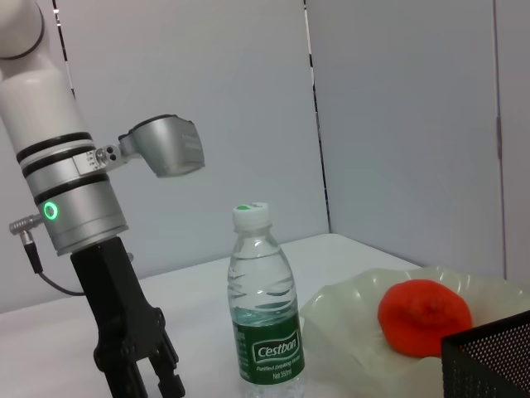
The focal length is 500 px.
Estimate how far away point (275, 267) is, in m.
0.425
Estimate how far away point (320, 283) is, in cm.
72.5
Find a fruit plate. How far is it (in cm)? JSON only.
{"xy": [334, 322], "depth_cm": 52.5}
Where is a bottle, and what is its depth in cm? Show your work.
Pixel: (262, 290)
Edge pixels: (229, 306), (296, 298)
Size in pixels = √((296 − 229)² + (306 − 298)²) = 67 px
Real size ≈ 5.8 cm
Distance = focal length × real size ÷ size in pixels = 500 × 5.8 ÷ 67 = 43.3 cm
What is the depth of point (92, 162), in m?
0.374
